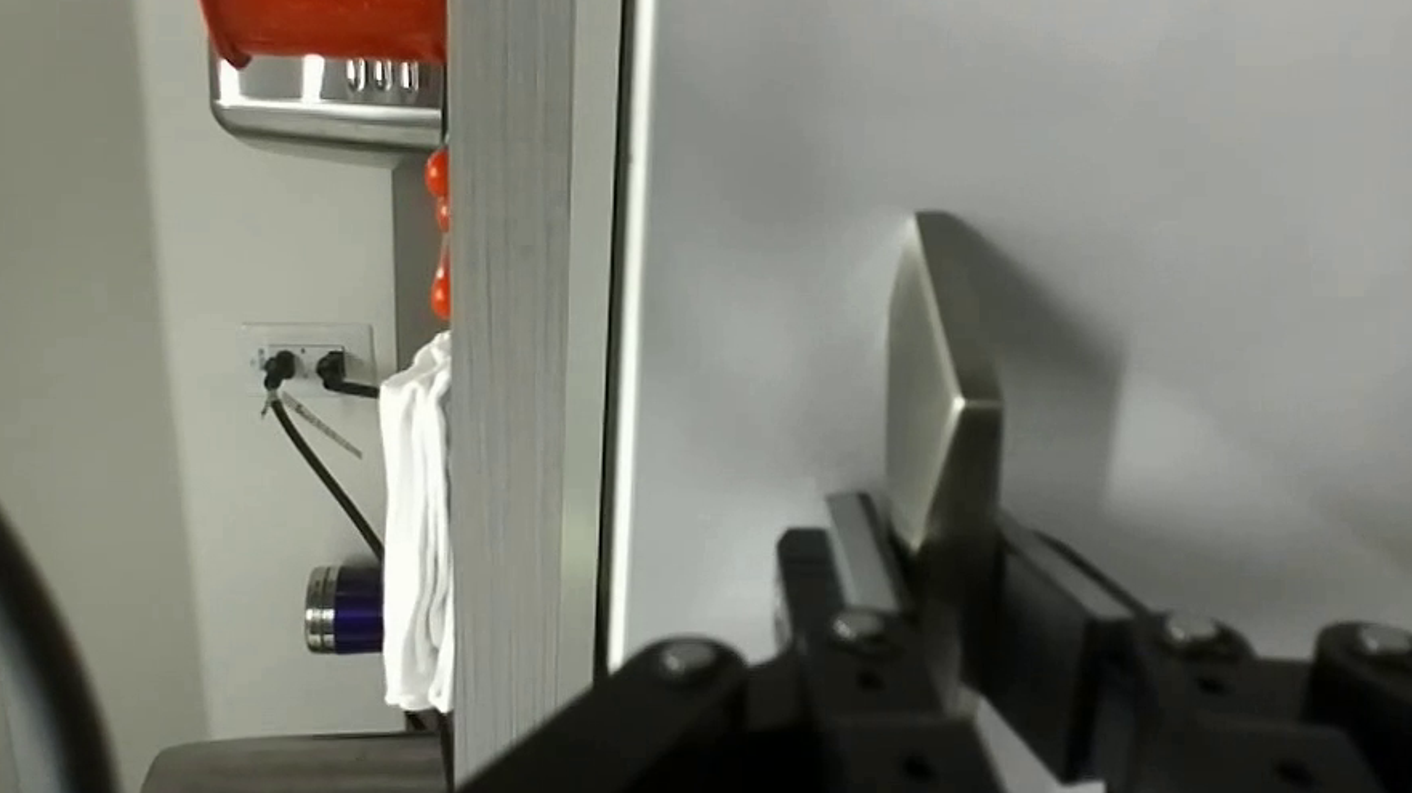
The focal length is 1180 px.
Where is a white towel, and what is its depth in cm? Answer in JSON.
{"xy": [415, 391], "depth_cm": 46.6}
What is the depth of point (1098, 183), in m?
0.161
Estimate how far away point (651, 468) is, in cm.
17.5
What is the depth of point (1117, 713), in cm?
11.5
